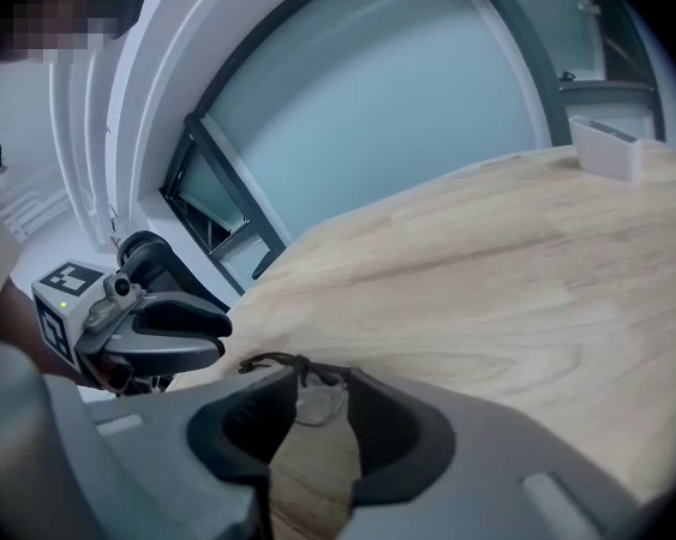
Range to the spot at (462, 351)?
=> 10.8 cm
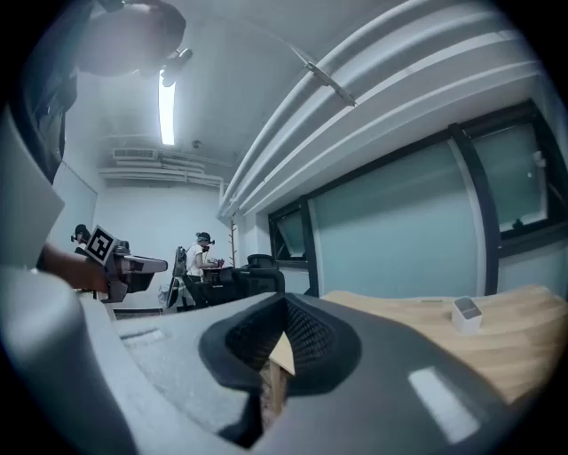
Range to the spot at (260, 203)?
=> 225.5 cm
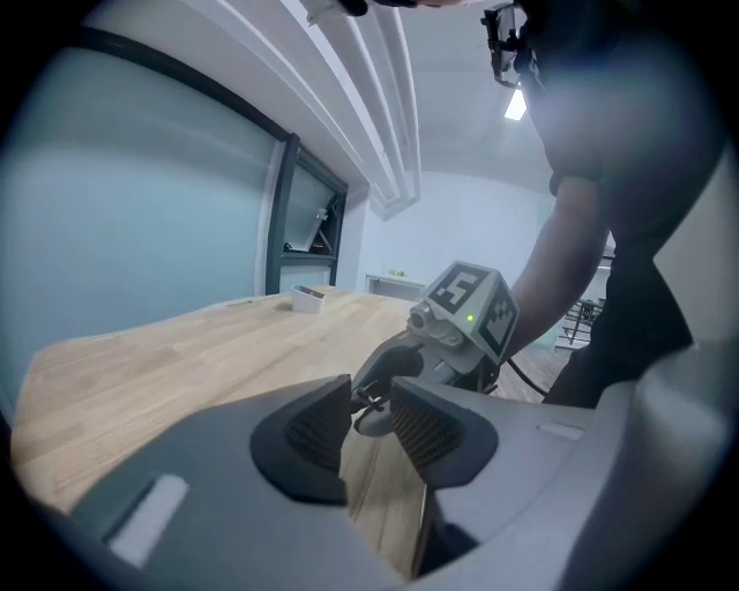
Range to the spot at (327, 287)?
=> 121.4 cm
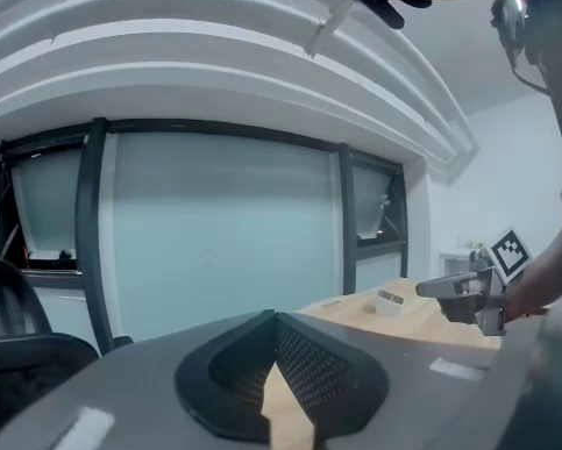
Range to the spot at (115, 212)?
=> 76.5 cm
